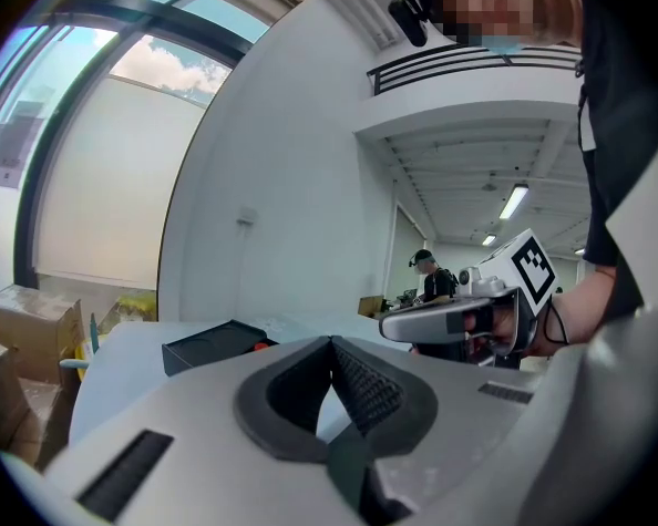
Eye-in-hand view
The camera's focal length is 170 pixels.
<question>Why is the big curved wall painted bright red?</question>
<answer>The curved wall is actually white, not red.</answer>
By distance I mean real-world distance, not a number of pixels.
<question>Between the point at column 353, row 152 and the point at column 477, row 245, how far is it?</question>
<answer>About 4.38 m</answer>
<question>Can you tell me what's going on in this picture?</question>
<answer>In a bright white room with a curved wall and tall windows, a person at the right holds a handheld gripper device, while another person stands in the background and boxes sit off to the left.</answer>
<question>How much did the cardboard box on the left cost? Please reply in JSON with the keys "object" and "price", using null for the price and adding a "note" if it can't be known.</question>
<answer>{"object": "cardboard box", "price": null, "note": "The price can't be told from the photo."}</answer>
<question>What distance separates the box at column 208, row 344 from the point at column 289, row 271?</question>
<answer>About 0.73 m</answer>
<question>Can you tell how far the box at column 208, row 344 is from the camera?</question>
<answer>About 0.34 m</answer>
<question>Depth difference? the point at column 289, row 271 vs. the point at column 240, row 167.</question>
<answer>About 0.32 m</answer>
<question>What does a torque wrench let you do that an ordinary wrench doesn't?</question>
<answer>It lets you tighten a bolt to a specific, measured torque.</answer>
